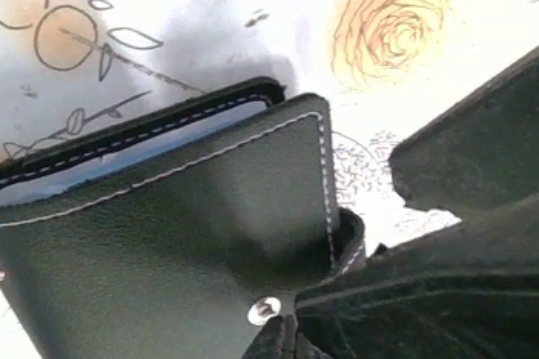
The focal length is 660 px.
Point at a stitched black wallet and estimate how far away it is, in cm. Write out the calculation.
Location: (166, 224)
Opposite edges: (23, 324), (332, 170)
Size in the image = √((332 − 23)² + (324 − 170)²) = 345 px
Physical size ≈ 7.7 cm
Depth = focal length × physical size ÷ size in the image = 660 × 7.7 ÷ 345 = 14.7 cm
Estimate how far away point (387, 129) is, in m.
0.17
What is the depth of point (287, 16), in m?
0.14
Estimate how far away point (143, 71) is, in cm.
13.6
